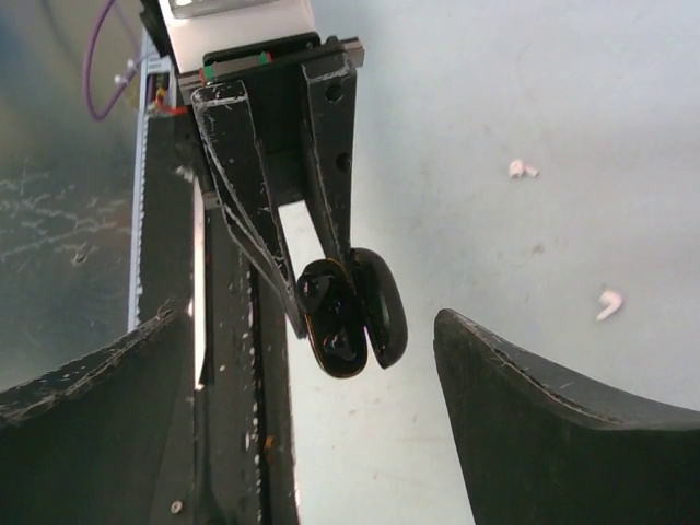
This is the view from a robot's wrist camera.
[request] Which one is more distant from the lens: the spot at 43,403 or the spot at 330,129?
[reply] spot at 330,129
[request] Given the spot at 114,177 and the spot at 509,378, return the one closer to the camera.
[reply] spot at 509,378
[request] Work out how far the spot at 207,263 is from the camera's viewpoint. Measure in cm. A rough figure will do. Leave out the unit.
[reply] 49
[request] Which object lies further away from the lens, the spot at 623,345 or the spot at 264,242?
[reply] spot at 623,345
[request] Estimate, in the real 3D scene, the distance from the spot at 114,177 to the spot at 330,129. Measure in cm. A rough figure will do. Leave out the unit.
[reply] 42
